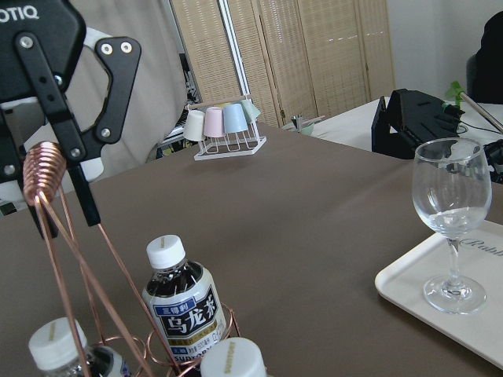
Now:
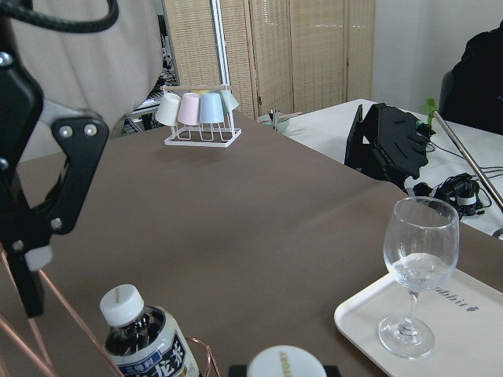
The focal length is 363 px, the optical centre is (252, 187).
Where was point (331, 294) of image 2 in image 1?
[370, 265]
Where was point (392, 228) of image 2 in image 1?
[418, 171]
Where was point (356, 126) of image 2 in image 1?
[379, 114]
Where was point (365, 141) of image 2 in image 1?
[392, 131]
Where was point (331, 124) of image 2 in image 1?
[356, 123]
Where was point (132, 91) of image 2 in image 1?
[161, 121]
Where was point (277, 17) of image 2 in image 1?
[291, 32]
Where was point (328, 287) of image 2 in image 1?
[367, 260]
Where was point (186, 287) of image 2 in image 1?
[224, 276]
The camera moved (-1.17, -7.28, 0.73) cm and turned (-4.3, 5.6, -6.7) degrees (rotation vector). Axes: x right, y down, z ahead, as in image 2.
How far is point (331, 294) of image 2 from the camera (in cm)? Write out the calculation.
In image 1: (370, 265)
Lens distortion: small
Without the rotation = (370, 265) rotated by (4.3, -5.6, 6.7) degrees = (323, 246)
Parallax in y = 246 - 294 = -48 px
Pixels from centre = 246 - 187 = 59 px
Depth = (focal length * move down - pixels from centre * move ahead) / parallax = (363 * (-7.28) - 59 * 0.73) / (-48) = (-2642.64 - 43.07) / (-48) = -2685.71 / (-48) = 56.0 cm
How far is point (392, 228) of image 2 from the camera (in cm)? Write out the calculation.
In image 1: (418, 171)
Lens distortion: small
Without the rotation = (418, 171) rotated by (4.3, -5.6, 6.7) degrees = (380, 162)
Parallax in y = 162 - 228 = -66 px
Pixels from centre = 162 - 187 = -25 px
Depth = (focal length * move down - pixels from centre * move ahead) / parallax = (363 * (-7.28) - (-25) * 0.73) / (-66) = (-2642.64 - (-18.25)) / (-66) = -2624.39 / (-66) = 39.8 cm
